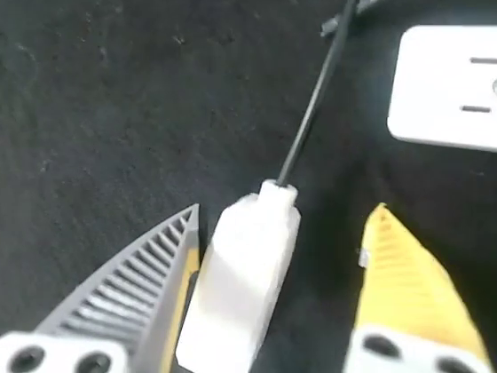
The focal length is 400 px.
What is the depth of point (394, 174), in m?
0.123
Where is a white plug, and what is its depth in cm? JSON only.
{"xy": [243, 275], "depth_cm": 10.8}
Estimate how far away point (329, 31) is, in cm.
13.2
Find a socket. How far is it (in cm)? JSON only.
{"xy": [457, 89], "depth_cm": 10.1}
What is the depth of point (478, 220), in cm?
11.5
